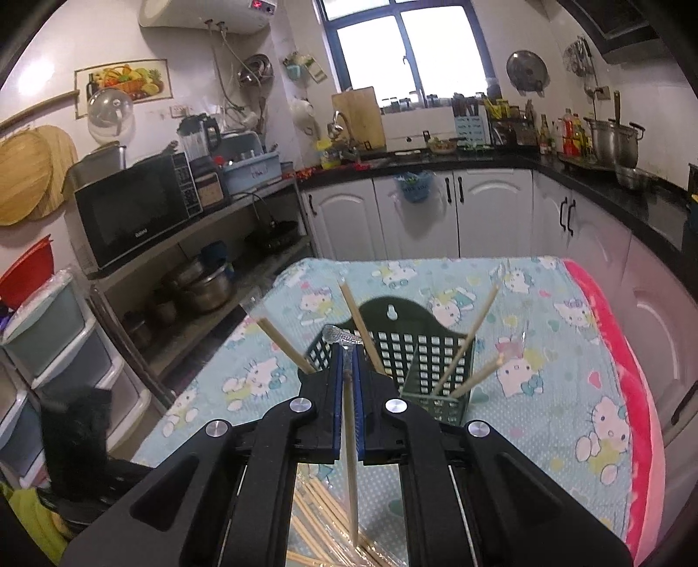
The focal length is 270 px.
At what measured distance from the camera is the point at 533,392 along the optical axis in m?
0.267

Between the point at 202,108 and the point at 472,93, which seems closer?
the point at 202,108

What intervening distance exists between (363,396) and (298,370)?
0.357 meters

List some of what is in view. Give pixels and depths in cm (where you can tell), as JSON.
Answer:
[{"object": "holder", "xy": [418, 353], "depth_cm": 27.7}, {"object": "wrapped chopstick", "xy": [350, 457]}]

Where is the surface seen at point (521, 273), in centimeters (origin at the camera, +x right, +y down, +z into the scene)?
(38.0, -2.8, 49.3)

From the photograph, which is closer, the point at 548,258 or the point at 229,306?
the point at 548,258

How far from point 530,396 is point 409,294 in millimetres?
315

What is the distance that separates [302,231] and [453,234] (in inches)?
33.08

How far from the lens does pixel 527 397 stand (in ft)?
0.872

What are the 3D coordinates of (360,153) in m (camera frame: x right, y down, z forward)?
(0.090, -0.897, 1.650)

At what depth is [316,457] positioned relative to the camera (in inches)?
2.56

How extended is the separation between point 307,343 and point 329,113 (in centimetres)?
175.7

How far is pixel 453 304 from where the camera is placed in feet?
1.536

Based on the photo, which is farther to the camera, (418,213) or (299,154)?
(299,154)

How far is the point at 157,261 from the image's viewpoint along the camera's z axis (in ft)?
3.313

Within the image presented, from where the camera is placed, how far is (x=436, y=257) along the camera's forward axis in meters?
1.381

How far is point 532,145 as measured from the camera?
113.0 cm

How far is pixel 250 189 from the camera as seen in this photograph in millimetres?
1162
